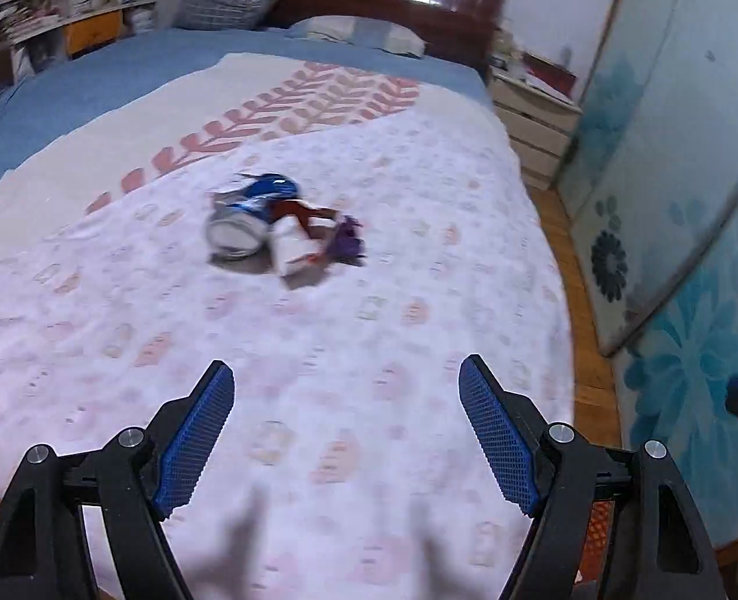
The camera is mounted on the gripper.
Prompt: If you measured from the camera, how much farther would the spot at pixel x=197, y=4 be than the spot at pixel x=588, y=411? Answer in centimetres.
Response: 25.0

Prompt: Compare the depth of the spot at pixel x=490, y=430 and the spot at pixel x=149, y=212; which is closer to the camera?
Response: spot at pixel x=490, y=430

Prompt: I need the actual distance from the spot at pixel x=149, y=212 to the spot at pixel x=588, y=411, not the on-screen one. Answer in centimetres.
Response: 112.8

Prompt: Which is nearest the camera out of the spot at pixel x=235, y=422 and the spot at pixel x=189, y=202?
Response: spot at pixel x=235, y=422

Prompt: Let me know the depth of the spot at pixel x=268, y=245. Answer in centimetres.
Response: 34.6

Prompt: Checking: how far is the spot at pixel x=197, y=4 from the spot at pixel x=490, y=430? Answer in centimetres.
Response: 195.4

